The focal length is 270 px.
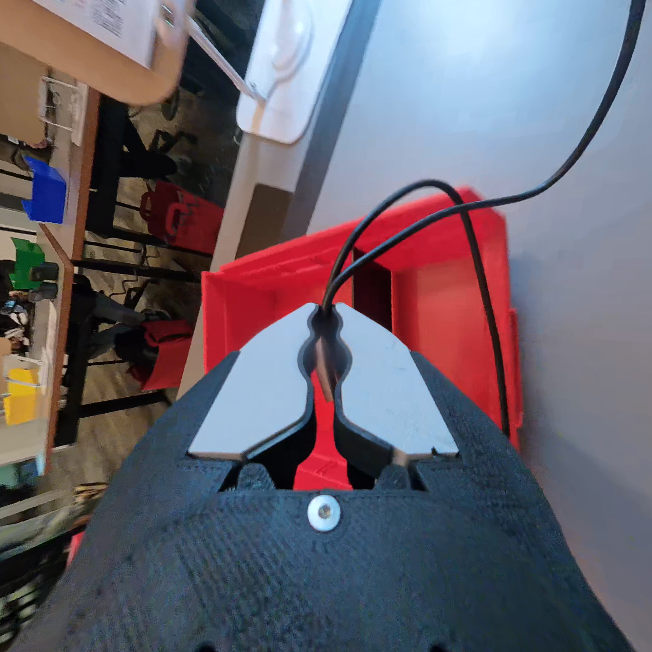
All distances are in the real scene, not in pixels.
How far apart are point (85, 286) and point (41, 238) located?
1.564 ft

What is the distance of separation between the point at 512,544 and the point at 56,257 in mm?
1798

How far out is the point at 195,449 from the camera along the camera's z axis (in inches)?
2.52

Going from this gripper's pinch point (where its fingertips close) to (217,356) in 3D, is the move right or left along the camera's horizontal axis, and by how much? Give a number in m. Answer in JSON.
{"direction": "left", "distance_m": 0.128}

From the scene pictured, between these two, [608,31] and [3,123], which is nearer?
[608,31]

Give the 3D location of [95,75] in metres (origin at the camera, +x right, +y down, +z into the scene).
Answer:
(-0.207, -0.225, 0.246)

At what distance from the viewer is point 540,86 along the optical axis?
21.3 centimetres

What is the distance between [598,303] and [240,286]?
1.118ft

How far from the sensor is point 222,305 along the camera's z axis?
32.9 cm

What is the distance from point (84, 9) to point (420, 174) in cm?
31.6

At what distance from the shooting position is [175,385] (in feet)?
6.379

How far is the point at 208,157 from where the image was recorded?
178.9 centimetres

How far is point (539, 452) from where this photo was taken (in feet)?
0.704

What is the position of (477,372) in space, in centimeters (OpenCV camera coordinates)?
(13.2, 4.1, 23.8)

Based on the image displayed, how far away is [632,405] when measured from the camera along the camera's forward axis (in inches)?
7.28

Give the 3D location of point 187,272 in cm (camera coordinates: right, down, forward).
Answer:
(-98.7, -38.5, 195.5)

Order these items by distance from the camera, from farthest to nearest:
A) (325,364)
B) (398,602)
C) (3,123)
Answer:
1. (3,123)
2. (325,364)
3. (398,602)

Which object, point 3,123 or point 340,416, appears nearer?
point 340,416

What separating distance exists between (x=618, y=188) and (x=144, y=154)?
219.1cm

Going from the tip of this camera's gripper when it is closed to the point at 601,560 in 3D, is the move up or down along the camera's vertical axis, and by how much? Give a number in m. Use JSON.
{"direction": "down", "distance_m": 0.175}

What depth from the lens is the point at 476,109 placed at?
0.240 m

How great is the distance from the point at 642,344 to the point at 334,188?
0.308 m

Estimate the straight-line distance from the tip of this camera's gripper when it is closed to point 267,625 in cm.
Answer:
11.8

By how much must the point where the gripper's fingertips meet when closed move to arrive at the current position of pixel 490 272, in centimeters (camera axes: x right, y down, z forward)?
(10.8, -2.6, 3.4)

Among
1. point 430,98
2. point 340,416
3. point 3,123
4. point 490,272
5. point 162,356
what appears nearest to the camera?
point 340,416

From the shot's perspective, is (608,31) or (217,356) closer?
(608,31)

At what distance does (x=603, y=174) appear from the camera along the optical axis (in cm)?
19.3
